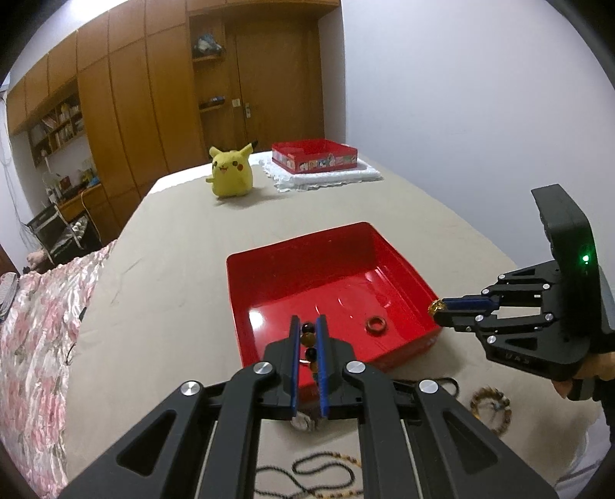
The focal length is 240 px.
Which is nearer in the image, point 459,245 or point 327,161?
point 459,245

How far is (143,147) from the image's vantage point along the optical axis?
59.17 inches

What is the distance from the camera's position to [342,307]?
1.152ft

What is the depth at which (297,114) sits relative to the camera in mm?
2337

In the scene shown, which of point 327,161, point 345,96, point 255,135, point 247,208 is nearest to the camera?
point 247,208

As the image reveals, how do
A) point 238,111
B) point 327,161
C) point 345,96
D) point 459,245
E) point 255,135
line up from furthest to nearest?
point 255,135
point 238,111
point 345,96
point 327,161
point 459,245

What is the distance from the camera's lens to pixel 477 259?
413 mm

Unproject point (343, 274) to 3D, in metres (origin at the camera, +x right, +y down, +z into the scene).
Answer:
(0.062, 0.023, 0.402)

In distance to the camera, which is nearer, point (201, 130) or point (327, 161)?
point (327, 161)

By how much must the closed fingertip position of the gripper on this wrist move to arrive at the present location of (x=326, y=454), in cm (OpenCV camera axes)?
(2.1, 17.6, 6.1)

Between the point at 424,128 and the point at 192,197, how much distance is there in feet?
4.223

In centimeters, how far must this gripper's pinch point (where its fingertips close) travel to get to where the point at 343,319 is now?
21.8

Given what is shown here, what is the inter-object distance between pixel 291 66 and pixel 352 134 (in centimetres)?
111.7

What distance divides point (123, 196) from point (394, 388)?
248.0cm

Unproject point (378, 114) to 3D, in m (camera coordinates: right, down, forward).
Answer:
(0.540, -1.106, 1.473)

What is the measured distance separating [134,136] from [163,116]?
0.312 meters

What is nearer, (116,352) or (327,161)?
(116,352)

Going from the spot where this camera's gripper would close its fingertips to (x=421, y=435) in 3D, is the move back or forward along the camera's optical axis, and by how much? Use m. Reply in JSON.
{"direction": "back", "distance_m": 0.082}

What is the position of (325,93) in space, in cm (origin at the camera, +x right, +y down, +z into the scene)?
(20.8, -189.4, 215.6)

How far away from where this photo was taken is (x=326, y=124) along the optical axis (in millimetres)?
2432

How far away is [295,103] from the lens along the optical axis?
224.1 centimetres

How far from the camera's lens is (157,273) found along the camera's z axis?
16.79 inches

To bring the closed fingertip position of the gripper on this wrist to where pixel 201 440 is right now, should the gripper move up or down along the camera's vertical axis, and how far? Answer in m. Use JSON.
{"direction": "down", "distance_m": 0.020}

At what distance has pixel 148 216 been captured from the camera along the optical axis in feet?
2.095

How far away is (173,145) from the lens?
5.278 ft

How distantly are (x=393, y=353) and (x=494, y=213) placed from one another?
106.8 cm

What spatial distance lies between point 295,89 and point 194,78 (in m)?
1.207
